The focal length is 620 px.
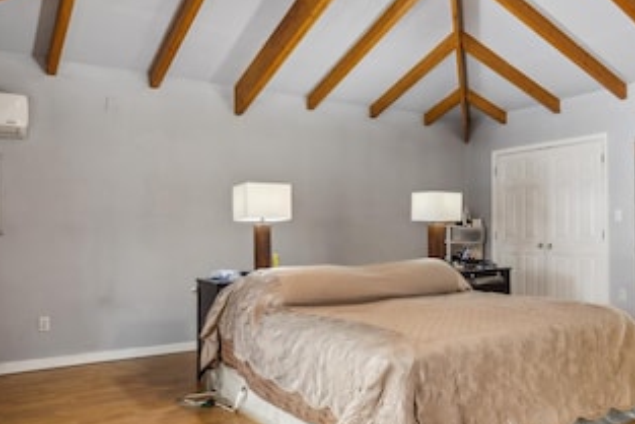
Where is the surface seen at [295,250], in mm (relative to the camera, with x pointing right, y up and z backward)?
(-190, -400, -6424)

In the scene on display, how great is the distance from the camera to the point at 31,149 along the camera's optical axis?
5305 mm

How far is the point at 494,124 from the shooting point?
7200 millimetres

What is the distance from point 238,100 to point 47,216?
75.6 inches

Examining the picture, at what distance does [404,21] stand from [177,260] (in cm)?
296

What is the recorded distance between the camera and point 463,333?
2779 millimetres

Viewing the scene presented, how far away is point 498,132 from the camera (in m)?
7.13

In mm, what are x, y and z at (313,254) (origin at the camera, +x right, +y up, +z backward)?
(-5, -450, -6517)

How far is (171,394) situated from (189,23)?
105 inches

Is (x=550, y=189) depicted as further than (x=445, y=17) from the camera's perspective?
Yes

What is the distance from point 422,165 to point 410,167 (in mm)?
187

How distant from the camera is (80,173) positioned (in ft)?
18.0

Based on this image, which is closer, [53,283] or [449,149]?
[53,283]

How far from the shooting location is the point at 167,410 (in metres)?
3.91

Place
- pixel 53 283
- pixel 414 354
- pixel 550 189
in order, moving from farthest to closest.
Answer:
pixel 550 189
pixel 53 283
pixel 414 354

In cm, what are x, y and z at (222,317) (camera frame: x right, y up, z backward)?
(-57, -66, -397)

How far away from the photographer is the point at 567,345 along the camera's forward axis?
116 inches

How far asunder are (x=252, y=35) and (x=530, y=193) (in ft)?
11.3

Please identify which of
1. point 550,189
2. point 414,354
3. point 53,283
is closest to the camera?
point 414,354

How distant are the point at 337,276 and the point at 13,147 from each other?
302cm

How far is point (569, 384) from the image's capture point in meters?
2.92

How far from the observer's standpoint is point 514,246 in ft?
22.5

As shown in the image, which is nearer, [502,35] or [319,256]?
[502,35]
